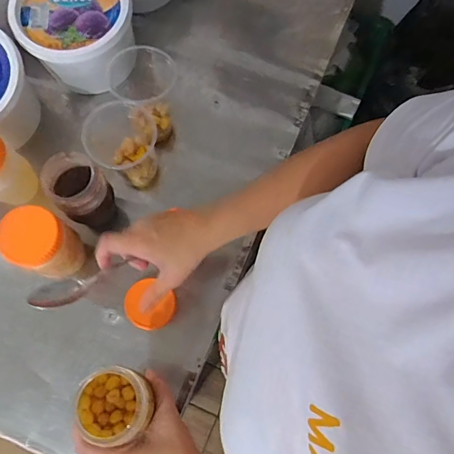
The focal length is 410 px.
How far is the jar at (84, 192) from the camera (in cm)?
56.9
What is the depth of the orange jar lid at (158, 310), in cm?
57.8
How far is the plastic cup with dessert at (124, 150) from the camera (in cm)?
57.4
